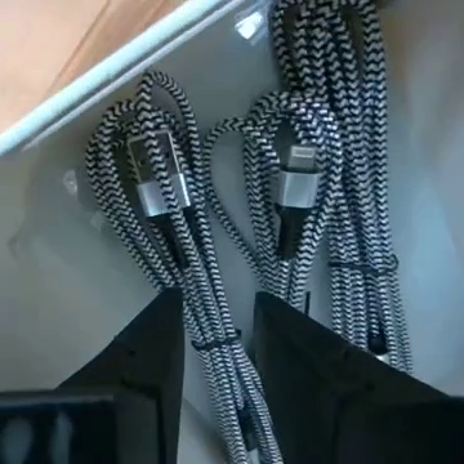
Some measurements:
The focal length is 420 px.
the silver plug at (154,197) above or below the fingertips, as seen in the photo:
above
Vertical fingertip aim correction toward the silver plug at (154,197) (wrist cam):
up
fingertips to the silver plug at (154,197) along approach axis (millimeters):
20
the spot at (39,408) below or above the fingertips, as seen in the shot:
below
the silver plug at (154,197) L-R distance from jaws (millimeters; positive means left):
20
